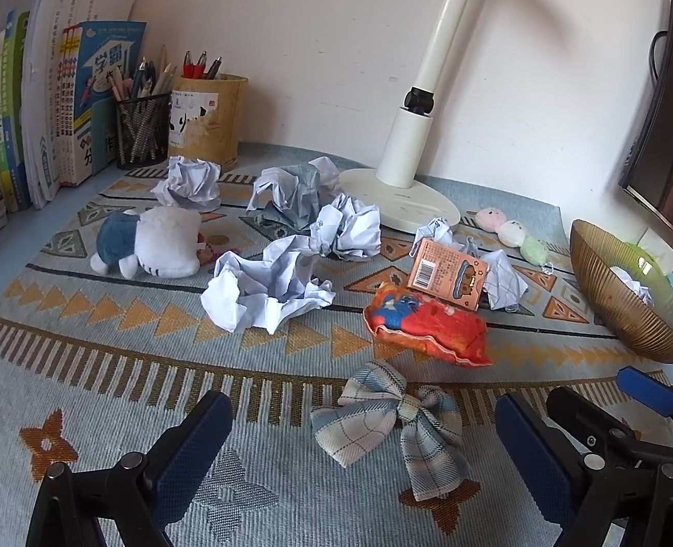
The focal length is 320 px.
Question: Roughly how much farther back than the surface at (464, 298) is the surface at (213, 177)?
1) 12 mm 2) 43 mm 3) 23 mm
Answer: 2) 43 mm

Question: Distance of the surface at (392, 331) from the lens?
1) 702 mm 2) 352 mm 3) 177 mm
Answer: 3) 177 mm

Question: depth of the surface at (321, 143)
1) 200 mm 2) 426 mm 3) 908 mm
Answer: 2) 426 mm

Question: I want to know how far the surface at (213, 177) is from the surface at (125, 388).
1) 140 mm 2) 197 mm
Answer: 2) 197 mm

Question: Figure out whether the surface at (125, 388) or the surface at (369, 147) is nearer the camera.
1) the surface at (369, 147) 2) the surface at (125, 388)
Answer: 2) the surface at (125, 388)

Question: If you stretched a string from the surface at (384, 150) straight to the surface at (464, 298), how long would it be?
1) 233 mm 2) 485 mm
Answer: 1) 233 mm

